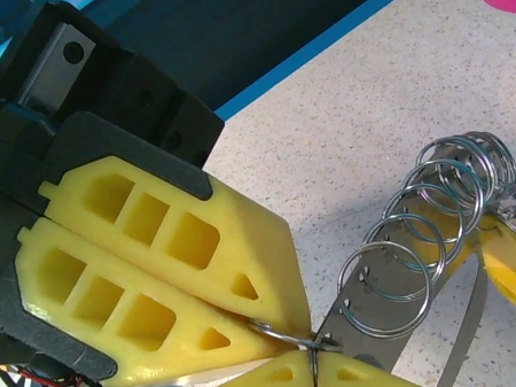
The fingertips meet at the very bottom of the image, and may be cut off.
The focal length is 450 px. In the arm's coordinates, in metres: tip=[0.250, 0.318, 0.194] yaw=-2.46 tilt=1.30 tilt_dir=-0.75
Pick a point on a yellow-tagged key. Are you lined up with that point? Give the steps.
Yellow-tagged key: pixel (513, 262)
Going straight down, the gripper lands: below the image
Gap right in the image ≈ 0.047 m
Gap up in the image ≈ 0.053 m
Image right, in the arm's axes = (cos(yaw), sin(yaw)) = (cos(-2.46), sin(-2.46)) = (-0.777, -0.630)
Image up, in the arm's axes = (-sin(yaw), cos(yaw)) = (0.630, -0.777)
Move = gap right * image right + gap up * image up = 0.047 * (-0.777, -0.630) + 0.053 * (0.630, -0.777) = (-0.003, -0.071) m
Goal = tip + move = (0.250, 0.318) + (-0.003, -0.071) = (0.247, 0.247) m
Length of the move = sqrt((-0.003)^2 + (-0.071)^2) = 0.071 m
Lined up (within 0.02 m)? 0.071 >= 0.02, so no
